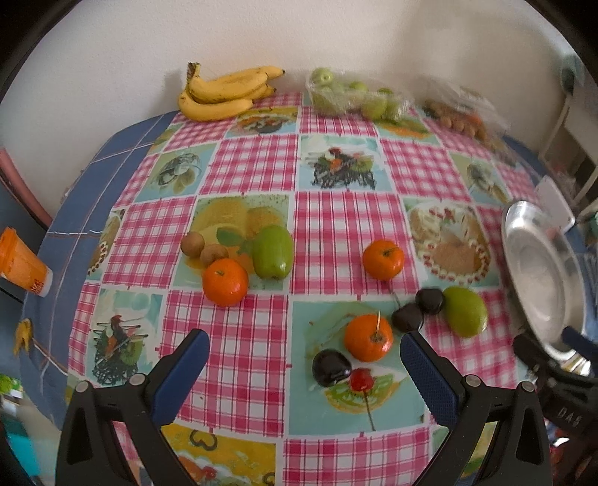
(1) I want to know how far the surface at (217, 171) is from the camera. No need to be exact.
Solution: 0.28 m
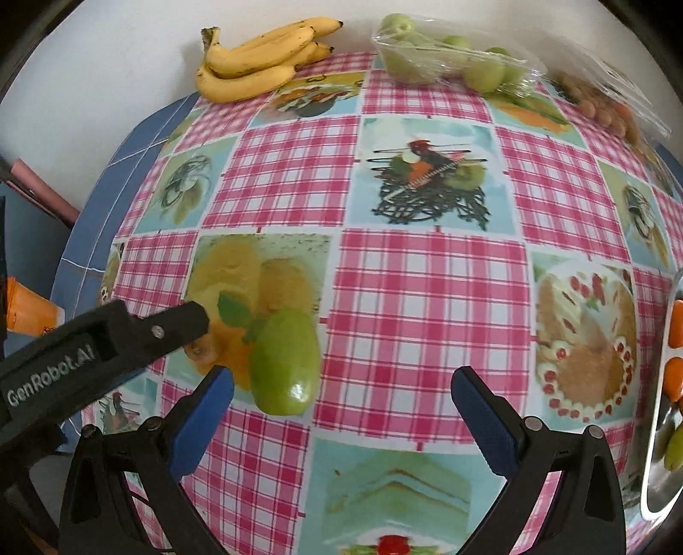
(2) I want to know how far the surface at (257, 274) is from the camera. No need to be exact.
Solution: 0.17 m
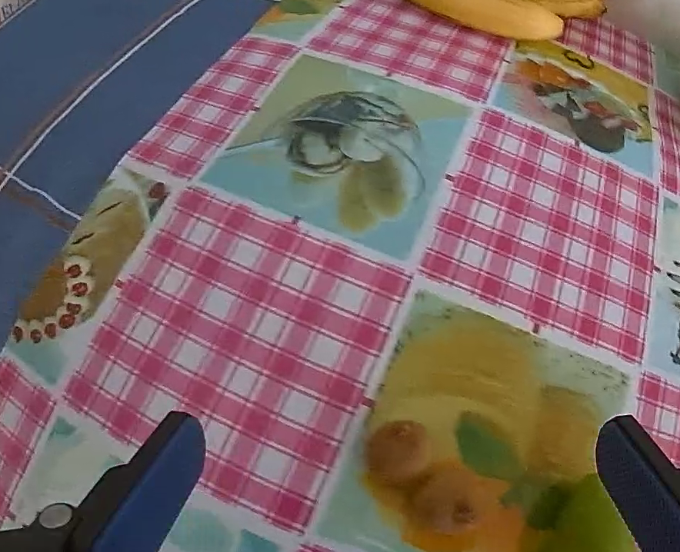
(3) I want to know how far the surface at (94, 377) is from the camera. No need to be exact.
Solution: 0.19 m
